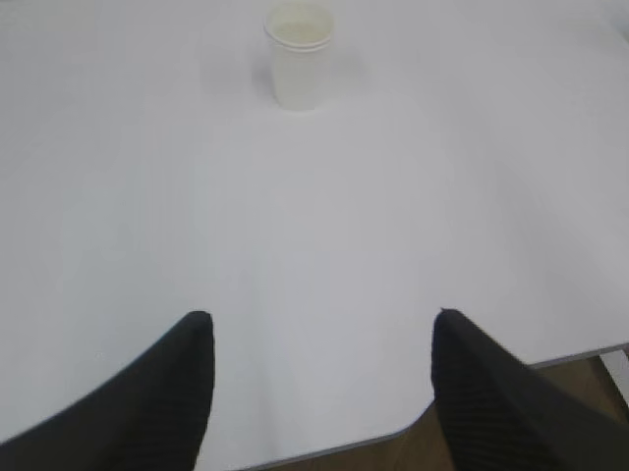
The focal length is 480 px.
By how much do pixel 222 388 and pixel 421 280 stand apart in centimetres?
17.9

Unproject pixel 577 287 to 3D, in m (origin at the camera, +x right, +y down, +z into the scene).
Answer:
(0.218, 0.056, 0.404)

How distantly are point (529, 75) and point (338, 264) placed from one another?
35.1 cm

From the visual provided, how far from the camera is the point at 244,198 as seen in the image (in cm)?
44.9

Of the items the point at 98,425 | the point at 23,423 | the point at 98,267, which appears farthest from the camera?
the point at 98,267

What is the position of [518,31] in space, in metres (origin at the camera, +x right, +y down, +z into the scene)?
(0.261, -0.241, 0.625)

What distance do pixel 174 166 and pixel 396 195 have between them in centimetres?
21.6

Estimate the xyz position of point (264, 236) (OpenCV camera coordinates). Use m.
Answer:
(-0.044, 0.015, 0.424)

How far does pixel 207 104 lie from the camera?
0.53 metres

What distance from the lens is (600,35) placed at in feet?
2.05

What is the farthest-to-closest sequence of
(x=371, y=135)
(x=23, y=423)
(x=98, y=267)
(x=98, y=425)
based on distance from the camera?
1. (x=371, y=135)
2. (x=98, y=267)
3. (x=23, y=423)
4. (x=98, y=425)

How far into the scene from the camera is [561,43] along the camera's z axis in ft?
2.00

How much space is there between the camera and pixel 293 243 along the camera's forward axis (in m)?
0.42

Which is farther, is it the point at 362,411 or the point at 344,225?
the point at 344,225

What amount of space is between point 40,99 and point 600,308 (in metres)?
0.57

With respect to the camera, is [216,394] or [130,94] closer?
[216,394]

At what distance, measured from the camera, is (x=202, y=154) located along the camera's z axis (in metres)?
0.48

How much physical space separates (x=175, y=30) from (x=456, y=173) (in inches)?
15.20

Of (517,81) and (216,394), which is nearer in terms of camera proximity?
(216,394)

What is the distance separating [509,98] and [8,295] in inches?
20.69

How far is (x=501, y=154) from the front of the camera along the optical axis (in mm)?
494

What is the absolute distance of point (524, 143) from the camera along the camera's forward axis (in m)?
0.50

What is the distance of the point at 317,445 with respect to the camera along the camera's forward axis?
326 mm
